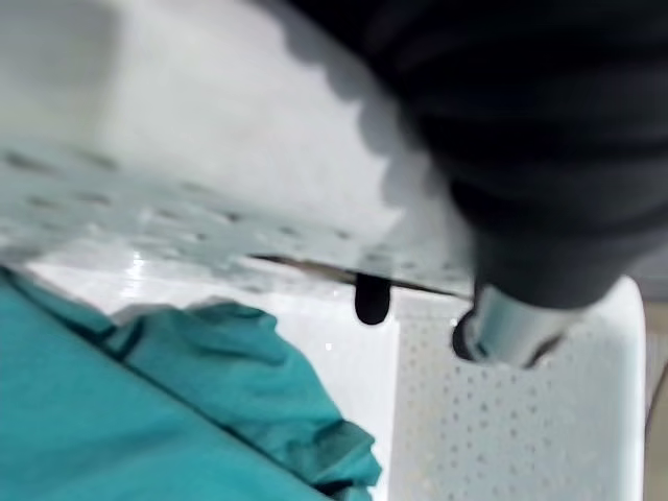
Looking at this photo, would you say pixel (x=181, y=130) is nearer to the camera than pixel (x=571, y=456)?
A) No B) Yes
B)

Looking at this photo, would you say pixel (x=232, y=57) is nearer to the camera than pixel (x=517, y=293)?
A) No B) Yes
B)

Looking at this photo, would you say pixel (x=66, y=82) is nearer to the camera than pixel (x=64, y=259)?
A) No B) Yes
B)

Pixel (x=25, y=30) is how far from the camera?
A) 1.3 inches B) 4.4 inches C) 1.9 inches D) 2.9 inches
A)

what is distance between pixel (x=517, y=293) and pixel (x=64, y=259)
A) 11.3 inches B) 5.2 inches
B)

